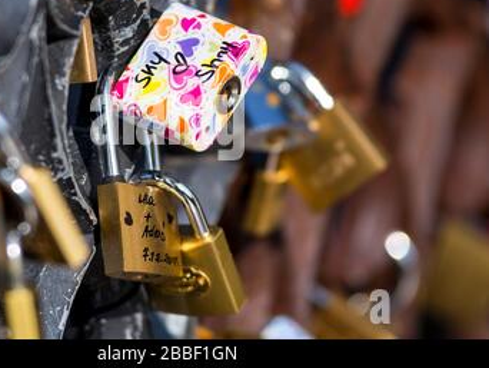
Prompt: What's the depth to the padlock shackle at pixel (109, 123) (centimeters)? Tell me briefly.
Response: The padlock shackle at pixel (109, 123) appears at a camera distance of 89 centimeters.

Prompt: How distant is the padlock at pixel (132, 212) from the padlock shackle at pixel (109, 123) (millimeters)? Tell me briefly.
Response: Straight-line distance, the padlock shackle at pixel (109, 123) to the padlock at pixel (132, 212): 38 millimeters.

